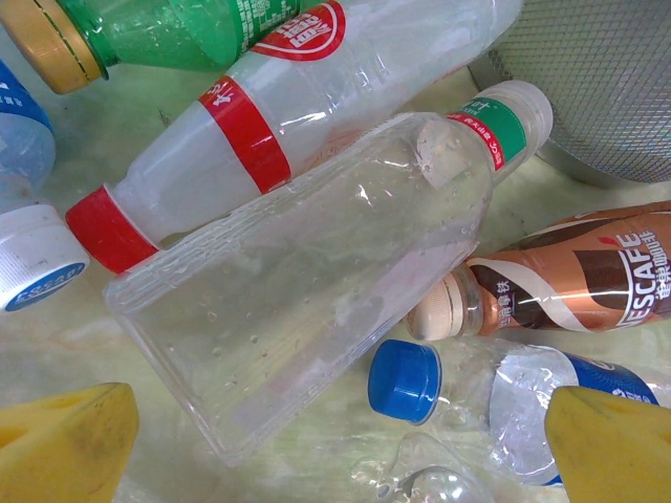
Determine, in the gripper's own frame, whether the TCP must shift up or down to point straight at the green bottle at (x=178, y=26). The gripper should go up.
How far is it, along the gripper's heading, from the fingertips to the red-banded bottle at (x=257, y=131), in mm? Approx. 76 mm.
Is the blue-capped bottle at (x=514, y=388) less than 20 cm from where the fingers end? Yep.
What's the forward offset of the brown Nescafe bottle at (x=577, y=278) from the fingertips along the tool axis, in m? 0.081 m in the pointing direction.
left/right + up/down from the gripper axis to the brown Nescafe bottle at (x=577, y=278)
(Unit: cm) You'd move 10.1 cm right and 2.3 cm down.
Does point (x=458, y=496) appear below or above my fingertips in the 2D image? In the 2D image, point (x=458, y=496) is below the fingertips.
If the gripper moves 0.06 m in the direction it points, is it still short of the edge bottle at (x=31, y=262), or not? Nope.
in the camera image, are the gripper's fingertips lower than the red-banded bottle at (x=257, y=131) Yep.
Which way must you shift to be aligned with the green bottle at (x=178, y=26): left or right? The green bottle at (x=178, y=26)? left.
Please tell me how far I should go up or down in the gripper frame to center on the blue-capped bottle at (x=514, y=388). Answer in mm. You'd move 51 mm down.
